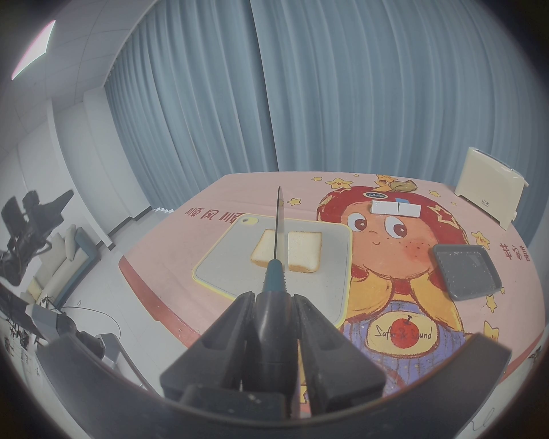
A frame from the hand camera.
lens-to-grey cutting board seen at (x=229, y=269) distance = 24.0 centimeters
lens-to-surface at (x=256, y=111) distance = 85.8 centimeters
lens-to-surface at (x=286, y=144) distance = 96.2 centimeters
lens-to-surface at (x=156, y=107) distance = 111.7 centimeters
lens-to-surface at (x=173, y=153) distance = 145.2 centimeters
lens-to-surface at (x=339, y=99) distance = 66.7 centimeters
